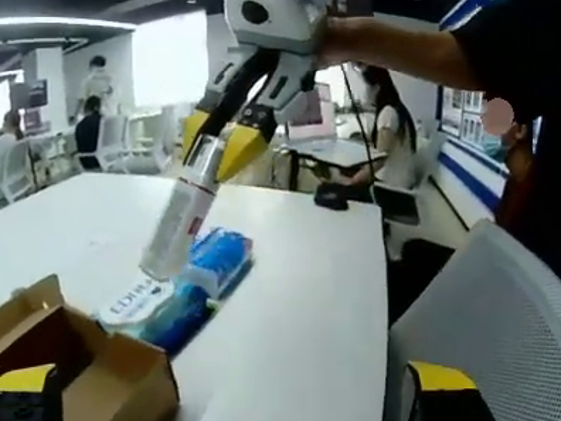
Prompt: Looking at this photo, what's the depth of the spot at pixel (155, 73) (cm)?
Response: Somewhere near 500.7 centimetres.

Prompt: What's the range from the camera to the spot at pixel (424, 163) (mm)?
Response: Roughly 1728 millimetres from the viewpoint.

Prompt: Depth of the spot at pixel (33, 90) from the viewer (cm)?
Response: It's roughly 257.1 centimetres from the lens.

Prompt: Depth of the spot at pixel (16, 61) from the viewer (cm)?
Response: Approximately 397.7 centimetres.

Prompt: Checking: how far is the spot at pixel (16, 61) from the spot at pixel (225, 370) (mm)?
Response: approx 7467 millimetres

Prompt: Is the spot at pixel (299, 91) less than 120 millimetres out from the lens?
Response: no

